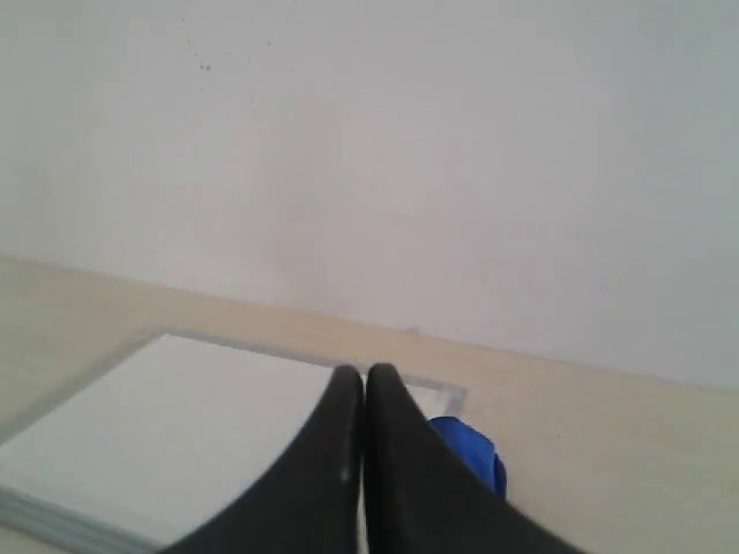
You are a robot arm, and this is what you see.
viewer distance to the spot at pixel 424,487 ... 0.078 metres.
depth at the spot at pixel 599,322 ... 0.642 metres.
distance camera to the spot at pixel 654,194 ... 0.571 metres.
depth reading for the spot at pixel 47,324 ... 0.764 metres.
